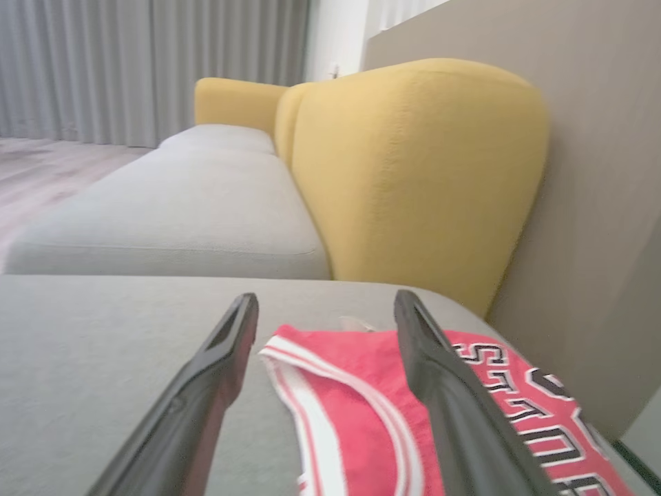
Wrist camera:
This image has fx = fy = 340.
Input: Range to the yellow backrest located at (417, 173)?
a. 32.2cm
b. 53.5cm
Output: b.
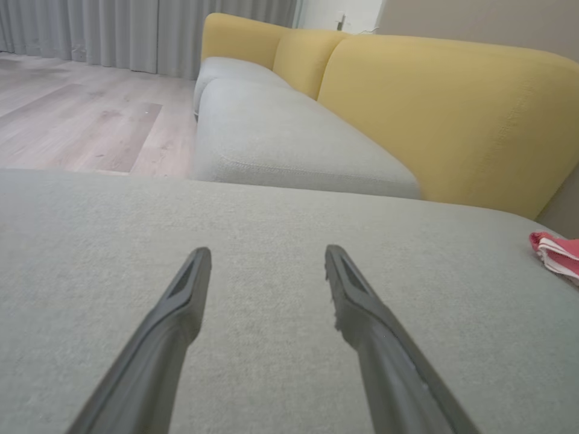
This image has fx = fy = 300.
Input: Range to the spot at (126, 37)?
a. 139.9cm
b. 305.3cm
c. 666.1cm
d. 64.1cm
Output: b.
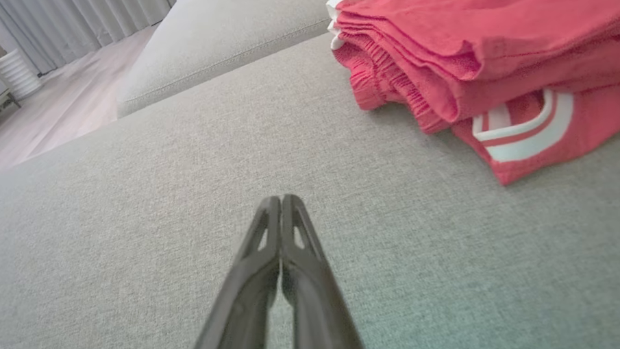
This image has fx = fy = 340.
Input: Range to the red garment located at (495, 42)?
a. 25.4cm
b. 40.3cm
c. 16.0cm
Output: c.
